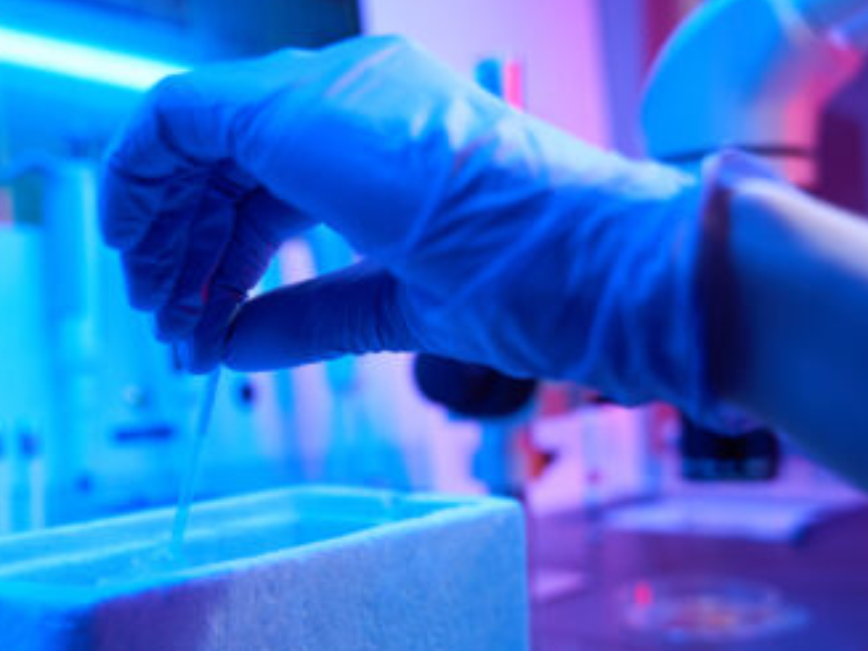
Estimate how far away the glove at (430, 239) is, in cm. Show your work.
Edges: (100, 188), (699, 239)
Actual span ~ 19.0 cm
Span in pixels = sqrt((699 - 100)**2 + (239 - 188)**2) = 601 px
Focal length ~ 1130 px
Distance from the camera = focal length * actual span / span in pixels = 1130 * 19.0 / 601 = 35.7 cm
